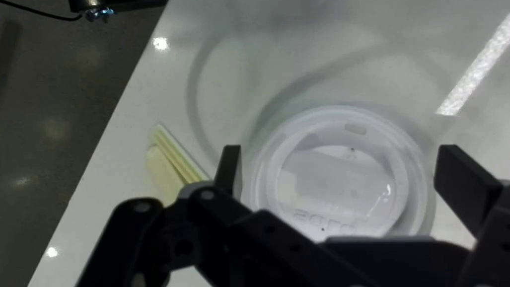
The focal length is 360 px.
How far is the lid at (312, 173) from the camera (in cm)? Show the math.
Actual span ≈ 8.9 cm
Edges: (251, 178), (421, 166)
Span in pixels = sqrt((421 - 251)^2 + (178 - 166)^2) = 170 px
Distance = focal length * actual span / span in pixels = 360 * 8.9 / 170 = 18.8 cm
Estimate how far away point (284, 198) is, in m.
0.201
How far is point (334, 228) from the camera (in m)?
0.199
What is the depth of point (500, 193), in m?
0.118
